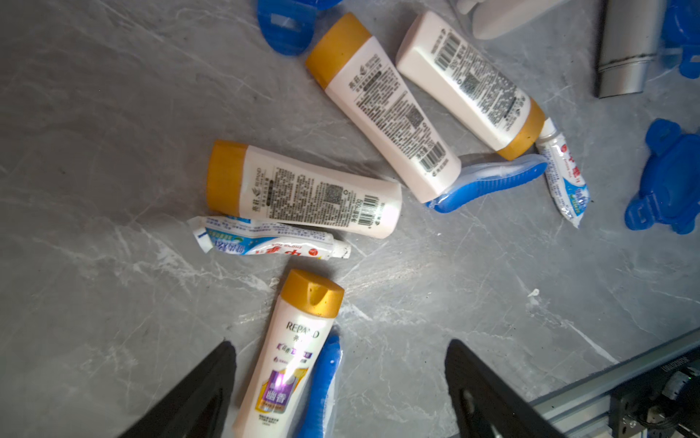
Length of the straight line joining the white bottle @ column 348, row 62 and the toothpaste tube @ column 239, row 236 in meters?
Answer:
Just about 0.117 m.
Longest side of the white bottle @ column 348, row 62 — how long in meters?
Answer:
It measures roughly 0.115 m.
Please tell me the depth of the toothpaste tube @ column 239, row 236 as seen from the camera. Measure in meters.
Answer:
The toothpaste tube @ column 239, row 236 sits about 0.152 m away.
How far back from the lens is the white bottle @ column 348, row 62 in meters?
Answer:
0.142 m from the camera.
